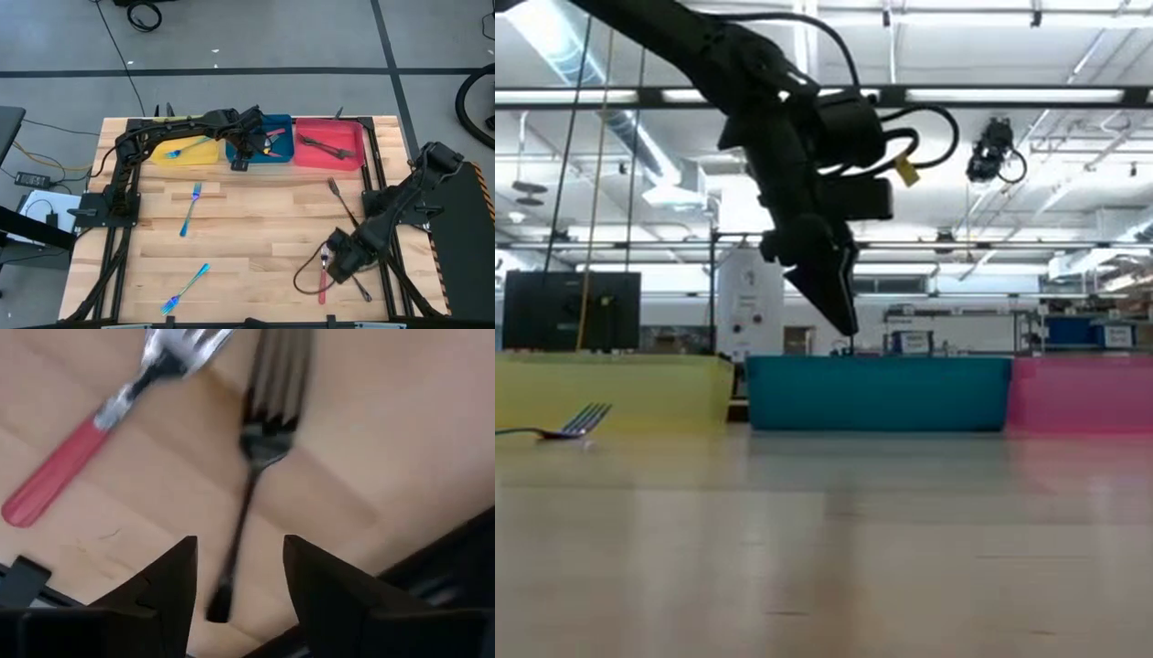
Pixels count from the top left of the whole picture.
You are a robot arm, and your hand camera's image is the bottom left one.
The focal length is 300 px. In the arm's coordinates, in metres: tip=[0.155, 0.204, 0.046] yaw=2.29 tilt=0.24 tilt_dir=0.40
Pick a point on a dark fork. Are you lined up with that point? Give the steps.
Dark fork: pixel (252, 466)
Going straight down, the gripper lands at: (244, 474)
Offset right in the image: about 0.005 m
Offset up in the image: about 0.007 m
Image right, in the arm's axes = (cos(yaw), sin(yaw)) = (cos(2.29), sin(2.29)) = (-0.659, 0.752)
Image up, in the arm's axes = (-sin(yaw), cos(yaw)) = (-0.752, -0.659)
Move = offset right * image right + offset up * image up = 0.005 * (-0.659, 0.752) + 0.007 * (-0.752, -0.659) = (-0.009, -0.001) m
New position = tip + move = (0.155, 0.204) + (-0.009, -0.001) = (0.146, 0.203) m
Length of the move = sqrt((-0.009)^2 + (-0.001)^2) = 0.009 m
Lined up (within 0.02 m)? 0.009 < 0.02, so yes
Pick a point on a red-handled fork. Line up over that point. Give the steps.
Red-handled fork: pixel (95, 438)
Going straight down, the gripper lands at: (244, 474)
Offset right in the image: about -0.074 m
Offset up in the image: about 0.018 m
Image right, in the arm's axes = (cos(yaw), sin(yaw)) = (cos(2.29), sin(2.29)) = (-0.659, 0.752)
Image up, in the arm's axes = (-sin(yaw), cos(yaw)) = (-0.752, -0.659)
Move = offset right * image right + offset up * image up = -0.074 * (-0.659, 0.752) + 0.018 * (-0.752, -0.659) = (0.035, -0.068) m
New position = tip + move = (0.155, 0.204) + (0.035, -0.068) = (0.190, 0.136) m
Length of the move = sqrt(0.035^2 + (-0.068)^2) = 0.076 m
Lined up already (within 0.02 m)? 0.076 >= 0.02, so no
